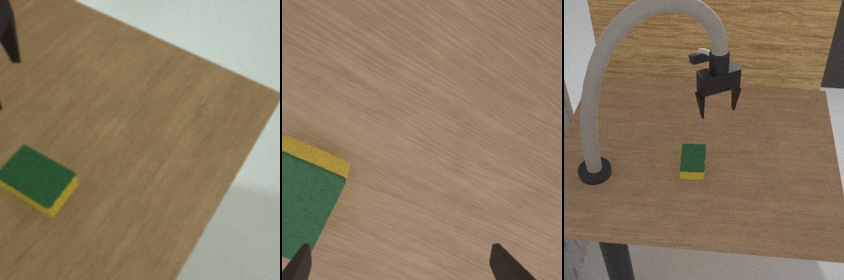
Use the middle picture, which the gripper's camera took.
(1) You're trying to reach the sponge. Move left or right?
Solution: Left
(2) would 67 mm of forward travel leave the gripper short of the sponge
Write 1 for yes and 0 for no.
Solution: 1
